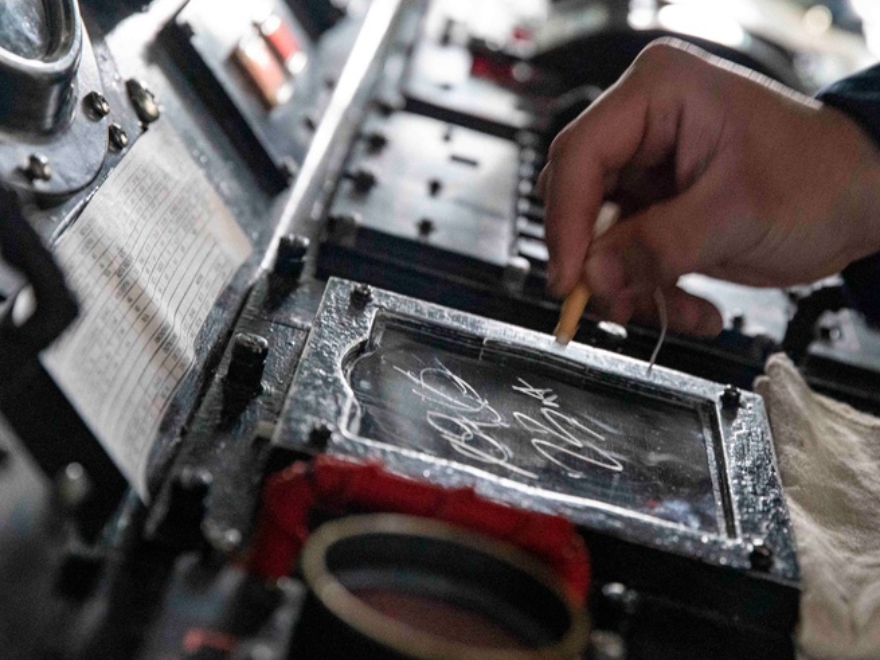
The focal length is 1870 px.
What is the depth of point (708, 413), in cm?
62.3
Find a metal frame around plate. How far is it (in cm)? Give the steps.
Location: (613, 520)
Edges: (302, 355), (786, 508)
Apparent size = √((786 - 302)² + (508 - 355)²) = 508 px
Physical size ≈ 15.5 cm
Depth = focal length × physical size / apparent size = 1870 × 15.5 / 508 = 57.1 cm
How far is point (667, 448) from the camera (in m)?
0.602
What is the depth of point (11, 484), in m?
0.483
